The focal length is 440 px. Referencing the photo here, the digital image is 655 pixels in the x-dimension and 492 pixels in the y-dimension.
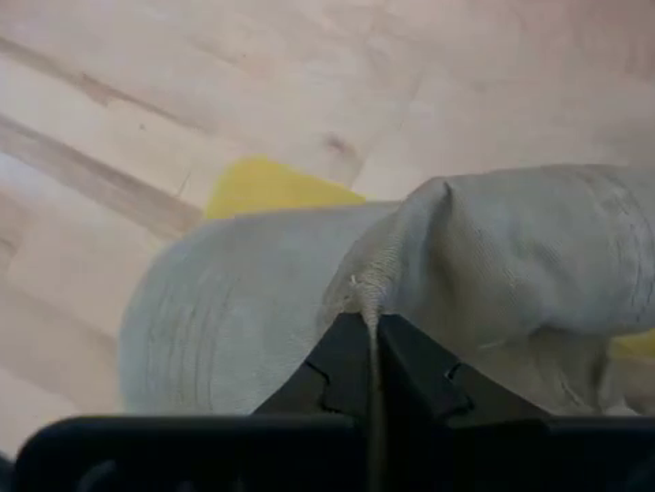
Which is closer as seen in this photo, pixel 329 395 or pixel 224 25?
pixel 329 395

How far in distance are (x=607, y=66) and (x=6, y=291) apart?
402 millimetres

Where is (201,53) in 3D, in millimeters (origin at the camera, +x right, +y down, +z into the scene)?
(-84, -126, 289)

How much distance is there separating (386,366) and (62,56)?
32.4 cm

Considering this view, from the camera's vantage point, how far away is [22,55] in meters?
0.30

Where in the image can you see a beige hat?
(485, 274)

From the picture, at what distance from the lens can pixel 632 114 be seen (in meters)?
0.27

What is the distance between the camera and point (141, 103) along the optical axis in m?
0.29

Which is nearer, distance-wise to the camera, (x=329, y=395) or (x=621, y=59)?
(x=329, y=395)

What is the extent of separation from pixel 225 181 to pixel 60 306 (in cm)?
13.0

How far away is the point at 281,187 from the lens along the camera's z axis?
272 millimetres

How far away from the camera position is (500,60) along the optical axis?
276 mm

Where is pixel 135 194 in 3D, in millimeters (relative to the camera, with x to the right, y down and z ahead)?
(-122, -32, 279)

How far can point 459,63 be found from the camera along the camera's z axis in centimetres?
27.7

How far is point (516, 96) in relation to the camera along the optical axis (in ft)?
0.89

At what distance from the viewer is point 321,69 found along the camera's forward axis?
28.2 cm

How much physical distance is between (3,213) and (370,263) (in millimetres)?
280
